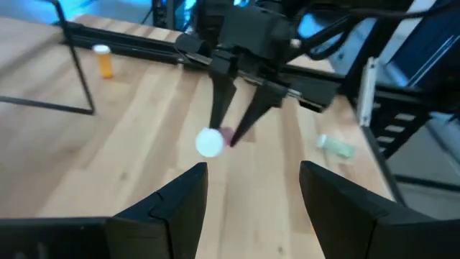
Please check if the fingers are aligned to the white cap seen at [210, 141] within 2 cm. no
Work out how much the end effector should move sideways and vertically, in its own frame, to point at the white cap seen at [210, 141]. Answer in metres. 0.031 m left, 0.026 m down
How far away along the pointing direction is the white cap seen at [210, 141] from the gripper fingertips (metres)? roughly 0.101 m
